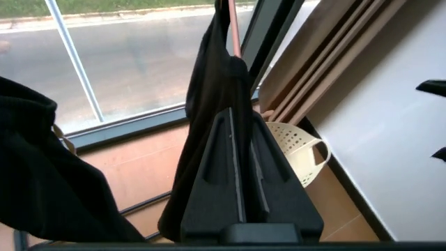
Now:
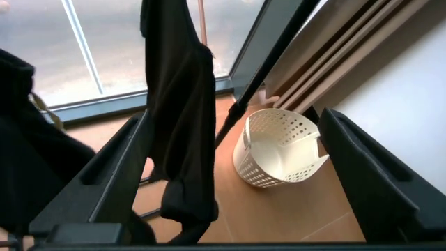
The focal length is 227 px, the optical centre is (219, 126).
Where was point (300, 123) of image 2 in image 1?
[295, 134]
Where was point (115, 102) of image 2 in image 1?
[115, 128]
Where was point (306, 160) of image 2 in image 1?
[304, 169]
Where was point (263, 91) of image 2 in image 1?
[258, 107]
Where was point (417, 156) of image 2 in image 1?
[410, 156]
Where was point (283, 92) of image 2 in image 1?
[277, 105]
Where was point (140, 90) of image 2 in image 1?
[138, 115]
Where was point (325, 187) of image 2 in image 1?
[327, 195]
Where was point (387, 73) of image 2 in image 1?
[371, 80]
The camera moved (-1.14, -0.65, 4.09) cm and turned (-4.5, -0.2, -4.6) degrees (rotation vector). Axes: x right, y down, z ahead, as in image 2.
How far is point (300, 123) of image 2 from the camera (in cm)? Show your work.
Match in image 1: (295, 134)
Lens distortion: small
With the camera's turn undone = (295, 134) rotated by (4.5, 0.2, 4.6) degrees = (296, 122)
Shift in x = 296 - 300 = -4 px, too small to triangulate
Depth by eye ~ 122.2 cm
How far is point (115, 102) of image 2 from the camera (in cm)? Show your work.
Match in image 1: (115, 128)
Lens distortion: small
With the camera's turn undone = (115, 128) rotated by (4.5, 0.2, 4.6) degrees = (116, 102)
Shift in x = 116 - 115 = 1 px, too small to triangulate
Depth by eye ~ 128.5 cm
